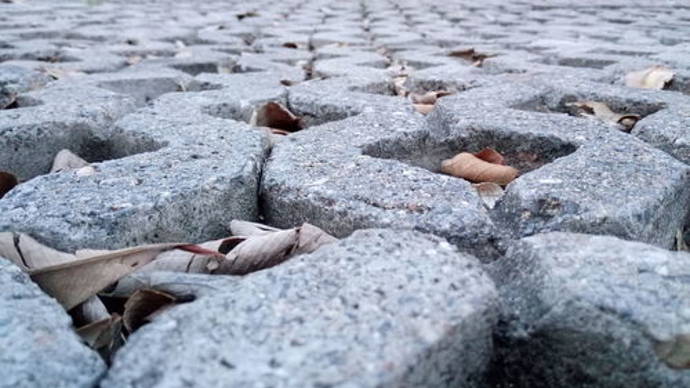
The camera sees the leaf fragment near (94, 272) at a depth of 37 cm.
The image puts point (556, 189) at a depth of 41 cm.
Point (178, 261) has a depth from the camera of 37 cm.
Point (185, 257) is at a depth of 38 cm.
The segment joining point (185, 257) and the leaf fragment near (94, 272) has a length of 4 cm.
Point (598, 227) is at a depth of 38 cm.
